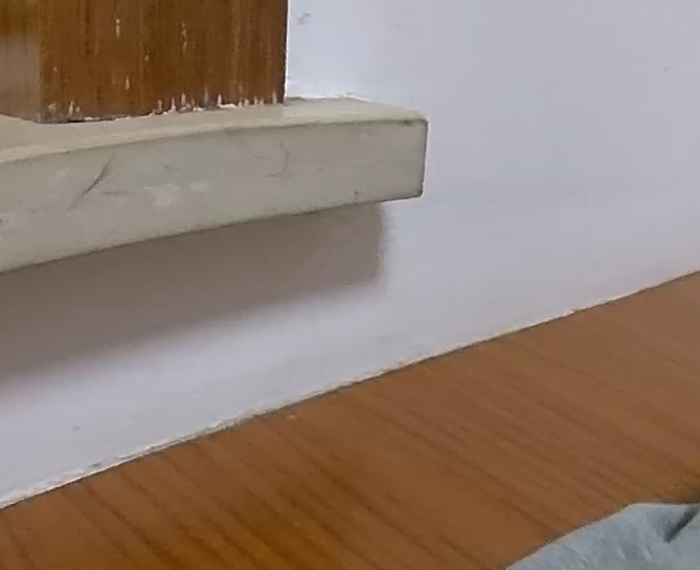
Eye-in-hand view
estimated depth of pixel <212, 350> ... 10.4 inches.
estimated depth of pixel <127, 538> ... 8.3 inches.
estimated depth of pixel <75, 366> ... 8.9 inches.
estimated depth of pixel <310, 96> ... 10.4 inches.
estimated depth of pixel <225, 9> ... 8.3 inches.
